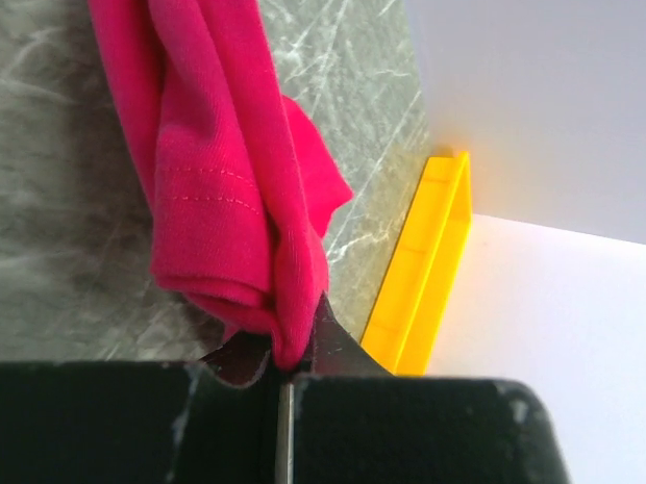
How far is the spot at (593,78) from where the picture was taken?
Approximately 45.7 centimeters
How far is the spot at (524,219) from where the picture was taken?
Approximately 79.4 centimeters
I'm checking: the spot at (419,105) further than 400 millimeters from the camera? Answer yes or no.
Yes
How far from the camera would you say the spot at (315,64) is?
Approximately 33.2 centimeters
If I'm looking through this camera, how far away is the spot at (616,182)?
Approximately 59.6 centimeters
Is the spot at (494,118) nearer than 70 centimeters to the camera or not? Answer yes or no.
Yes
